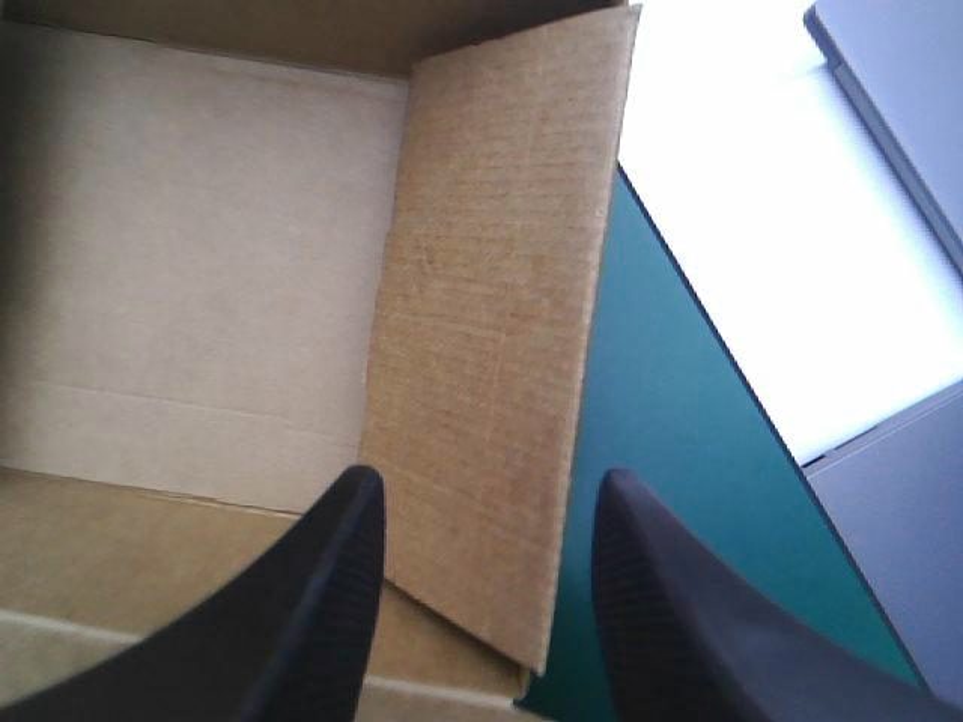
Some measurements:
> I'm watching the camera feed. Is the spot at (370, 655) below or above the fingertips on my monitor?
below
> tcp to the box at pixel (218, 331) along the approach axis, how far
18.1 cm
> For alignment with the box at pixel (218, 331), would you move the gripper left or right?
left
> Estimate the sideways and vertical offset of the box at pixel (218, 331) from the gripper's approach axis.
10.8 cm to the left, then 3.6 cm down
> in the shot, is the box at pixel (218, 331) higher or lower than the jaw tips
higher
